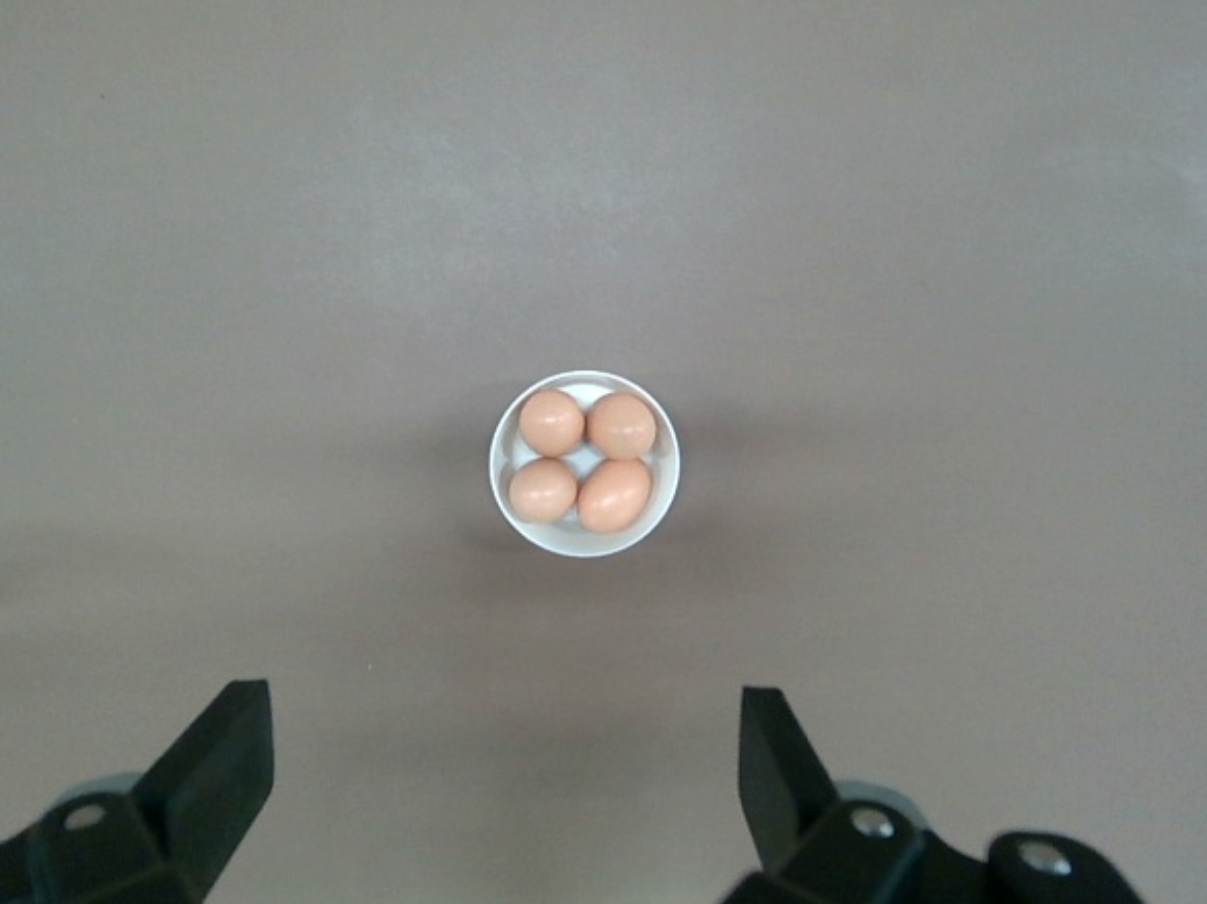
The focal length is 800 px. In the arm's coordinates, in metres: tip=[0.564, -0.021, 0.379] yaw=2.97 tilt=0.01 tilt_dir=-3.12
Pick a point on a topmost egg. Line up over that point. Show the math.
Topmost egg: at (553, 414)
Going straight down, the gripper lands at: (536, 447)
Offset right in the picture ≈ 0.011 m
Offset up in the picture ≈ 0.021 m
Picture right, in the arm's axes = (cos(yaw), sin(yaw)) = (cos(2.97), sin(2.97)) = (-0.985, 0.171)
Picture up, in the arm's axes = (-sin(yaw), cos(yaw)) = (-0.171, -0.985)
Move = offset right × picture right + offset up × picture up = 0.011 × (-0.985, 0.171) + 0.021 × (-0.171, -0.985) = (-0.014, -0.019) m
New position = tip + move = (0.564, -0.021) + (-0.014, -0.019) = (0.550, -0.040) m
Distance to move = √((-0.014)² + (-0.019)²) = 0.024 m
Lined up before moving (within 0.02 m)? 0.024 ≥ 0.02, so no
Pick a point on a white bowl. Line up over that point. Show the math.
White bowl: at (567, 538)
Going straight down, the gripper lands at: (536, 447)
Offset right in the picture ≈ 0.019 m
Offset up in the picture ≈ -0.062 m
Picture right, in the arm's axes = (cos(yaw), sin(yaw)) = (cos(2.97), sin(2.97)) = (-0.985, 0.171)
Picture up, in the arm's axes = (-sin(yaw), cos(yaw)) = (-0.171, -0.985)
Move = offset right × picture right + offset up × picture up = 0.019 × (-0.985, 0.171) + (-0.062) × (-0.171, -0.985) = (-0.008, 0.064) m
New position = tip + move = (0.564, -0.021) + (-0.008, 0.064) = (0.556, 0.043) m
Distance to move = √((-0.008)² + 0.064²) = 0.064 m
Lined up before moving (within 0.02 m)? 0.064 ≥ 0.02, so no
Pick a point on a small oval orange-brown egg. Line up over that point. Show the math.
Small oval orange-brown egg: at (612, 497)
Going straight down, the gripper lands at: (536, 447)
Offset right in the picture ≈ 0.047 m
Offset up in the picture ≈ -0.032 m
Picture right, in the arm's axes = (cos(yaw), sin(yaw)) = (cos(2.97), sin(2.97)) = (-0.985, 0.171)
Picture up, in the arm's axes = (-sin(yaw), cos(yaw)) = (-0.171, -0.985)
Move = offset right × picture right + offset up × picture up = 0.047 × (-0.985, 0.171) + (-0.032) × (-0.171, -0.985) = (-0.041, 0.040) m
New position = tip + move = (0.564, -0.021) + (-0.041, 0.040) = (0.523, 0.019) m
Distance to move = √((-0.041)² + 0.040²) = 0.057 m
Lined up before moving (within 0.02 m)? 0.057 ≥ 0.02, so no
